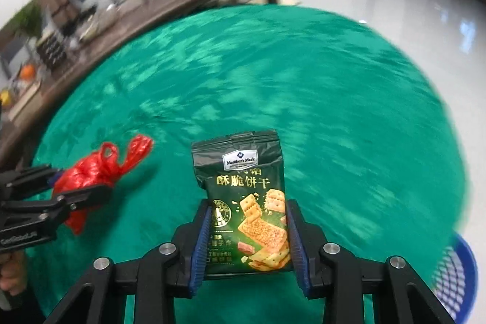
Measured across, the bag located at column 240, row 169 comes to 3.7 cm.
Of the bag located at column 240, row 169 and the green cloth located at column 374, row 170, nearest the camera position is the bag.
